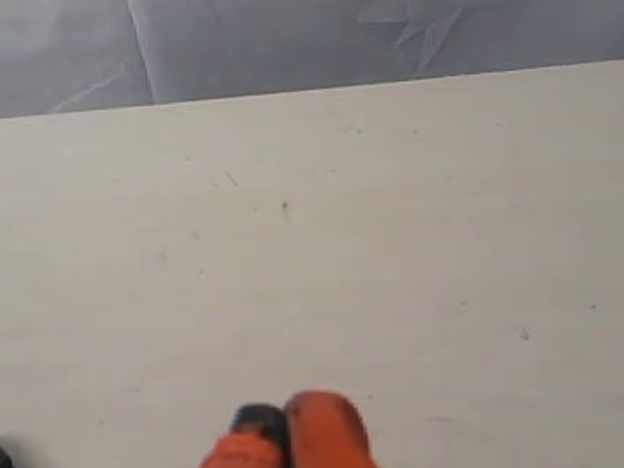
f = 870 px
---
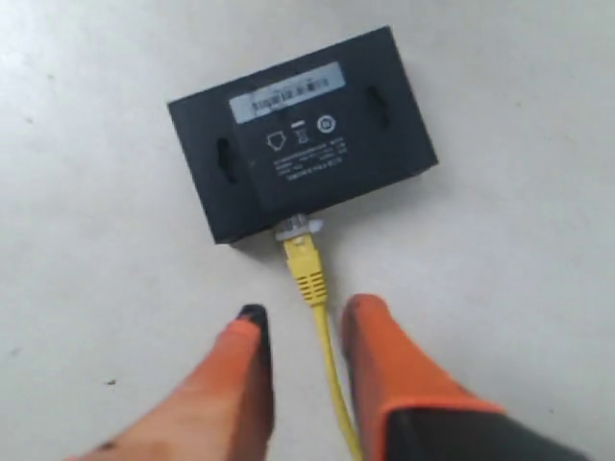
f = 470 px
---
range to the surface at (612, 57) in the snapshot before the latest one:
78.4 cm
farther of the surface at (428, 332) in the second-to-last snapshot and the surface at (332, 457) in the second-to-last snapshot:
the surface at (428, 332) in the second-to-last snapshot
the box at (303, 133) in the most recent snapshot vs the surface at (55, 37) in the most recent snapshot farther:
the surface at (55, 37) in the most recent snapshot
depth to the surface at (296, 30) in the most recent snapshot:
19.4 cm
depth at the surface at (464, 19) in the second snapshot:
19.4 cm
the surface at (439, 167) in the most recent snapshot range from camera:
19.0 cm
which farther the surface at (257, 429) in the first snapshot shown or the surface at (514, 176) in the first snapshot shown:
the surface at (514, 176) in the first snapshot shown
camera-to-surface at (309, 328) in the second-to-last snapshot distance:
44.2 cm
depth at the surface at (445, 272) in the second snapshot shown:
18.7 cm
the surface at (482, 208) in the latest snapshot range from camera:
18.9 cm
